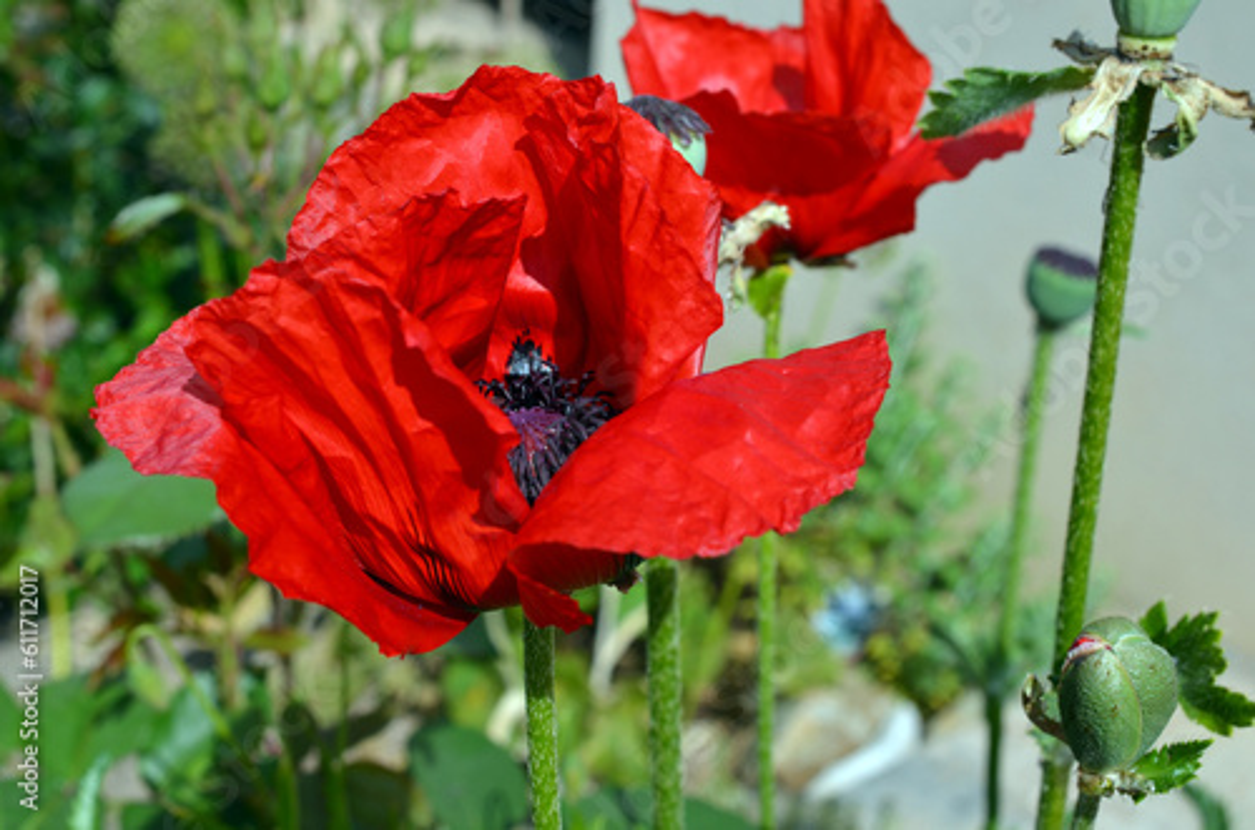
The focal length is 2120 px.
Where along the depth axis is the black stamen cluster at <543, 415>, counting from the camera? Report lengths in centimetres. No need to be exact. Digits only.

38

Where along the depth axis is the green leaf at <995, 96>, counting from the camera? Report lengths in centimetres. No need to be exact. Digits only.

39

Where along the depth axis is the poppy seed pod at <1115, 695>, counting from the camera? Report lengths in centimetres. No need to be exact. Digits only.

35

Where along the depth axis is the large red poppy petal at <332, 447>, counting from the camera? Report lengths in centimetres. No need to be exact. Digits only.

34

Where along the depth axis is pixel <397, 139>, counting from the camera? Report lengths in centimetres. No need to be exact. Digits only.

36

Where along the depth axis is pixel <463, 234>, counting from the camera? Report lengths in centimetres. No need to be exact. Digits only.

34

